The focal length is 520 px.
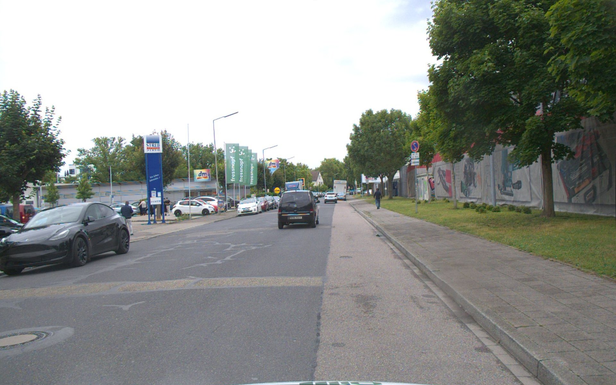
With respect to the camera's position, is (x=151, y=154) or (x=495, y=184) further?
(x=151, y=154)

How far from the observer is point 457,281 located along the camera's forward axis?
8.10 metres

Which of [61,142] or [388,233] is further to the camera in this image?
[61,142]

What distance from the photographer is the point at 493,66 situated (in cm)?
1491

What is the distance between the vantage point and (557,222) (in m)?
15.1

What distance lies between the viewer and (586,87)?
29.3 ft

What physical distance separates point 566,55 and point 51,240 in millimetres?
11627

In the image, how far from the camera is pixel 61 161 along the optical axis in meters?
24.2

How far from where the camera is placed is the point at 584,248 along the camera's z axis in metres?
10.0

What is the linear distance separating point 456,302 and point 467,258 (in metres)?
3.17

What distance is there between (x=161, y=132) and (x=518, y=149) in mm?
32250

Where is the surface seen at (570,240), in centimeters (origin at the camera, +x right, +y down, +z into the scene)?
(557, 105, 1119)

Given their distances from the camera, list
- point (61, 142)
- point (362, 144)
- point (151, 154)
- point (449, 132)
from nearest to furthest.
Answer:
point (449, 132)
point (61, 142)
point (151, 154)
point (362, 144)

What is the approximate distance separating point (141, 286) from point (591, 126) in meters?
16.3

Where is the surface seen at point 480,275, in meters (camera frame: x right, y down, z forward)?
(2.74, 1.34, 8.51)

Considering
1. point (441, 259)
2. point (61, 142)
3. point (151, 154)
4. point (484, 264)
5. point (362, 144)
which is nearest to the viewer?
point (484, 264)

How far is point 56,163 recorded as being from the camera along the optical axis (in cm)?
2384

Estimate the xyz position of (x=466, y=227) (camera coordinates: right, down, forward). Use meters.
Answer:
(4.95, 1.17, 16.78)

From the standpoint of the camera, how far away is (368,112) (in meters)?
62.5

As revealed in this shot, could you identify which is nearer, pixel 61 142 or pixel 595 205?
pixel 595 205

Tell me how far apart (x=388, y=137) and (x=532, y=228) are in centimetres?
4448

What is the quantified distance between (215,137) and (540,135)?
3674 centimetres

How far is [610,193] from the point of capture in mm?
17400
